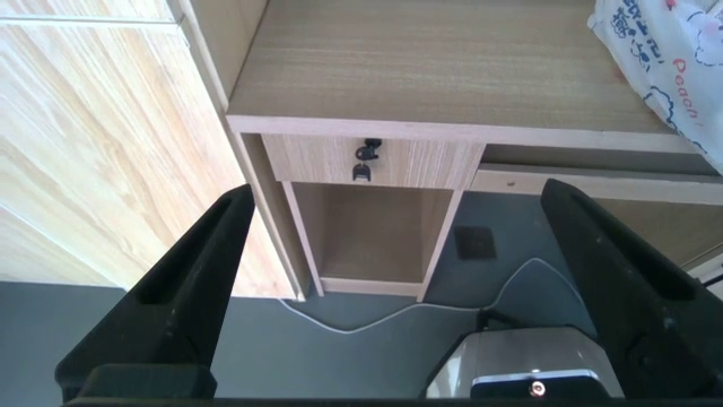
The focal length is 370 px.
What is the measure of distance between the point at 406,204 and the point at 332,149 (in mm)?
596

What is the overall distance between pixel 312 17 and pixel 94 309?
3.267ft

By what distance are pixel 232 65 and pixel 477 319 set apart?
2.817 feet

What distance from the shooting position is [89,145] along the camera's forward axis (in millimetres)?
491

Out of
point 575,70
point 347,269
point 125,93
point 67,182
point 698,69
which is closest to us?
point 698,69

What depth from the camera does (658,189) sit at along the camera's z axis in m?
0.533

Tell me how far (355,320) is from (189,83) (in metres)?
0.758

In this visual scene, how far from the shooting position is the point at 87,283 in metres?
0.945

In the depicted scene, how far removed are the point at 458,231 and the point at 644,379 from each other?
1088 mm

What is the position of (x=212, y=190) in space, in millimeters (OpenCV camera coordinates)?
(-220, -36, 561)

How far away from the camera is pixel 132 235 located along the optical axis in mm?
701

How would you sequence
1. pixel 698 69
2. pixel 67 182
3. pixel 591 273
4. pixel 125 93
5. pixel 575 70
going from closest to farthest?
pixel 591 273
pixel 698 69
pixel 125 93
pixel 575 70
pixel 67 182

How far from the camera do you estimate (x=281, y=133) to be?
447 mm

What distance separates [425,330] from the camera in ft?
3.222

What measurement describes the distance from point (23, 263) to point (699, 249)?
1442mm

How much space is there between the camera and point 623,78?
46.8 cm

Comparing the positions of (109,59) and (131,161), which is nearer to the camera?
(109,59)

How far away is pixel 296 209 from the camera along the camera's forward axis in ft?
2.119

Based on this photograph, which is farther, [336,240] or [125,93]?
[336,240]

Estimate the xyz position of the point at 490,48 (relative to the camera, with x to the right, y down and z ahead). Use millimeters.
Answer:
(178, -225, 499)

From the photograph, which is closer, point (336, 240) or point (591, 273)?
point (591, 273)

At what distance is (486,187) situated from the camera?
0.544 metres

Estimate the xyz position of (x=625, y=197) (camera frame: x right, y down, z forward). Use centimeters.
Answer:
(39.6, -2.6, 55.0)
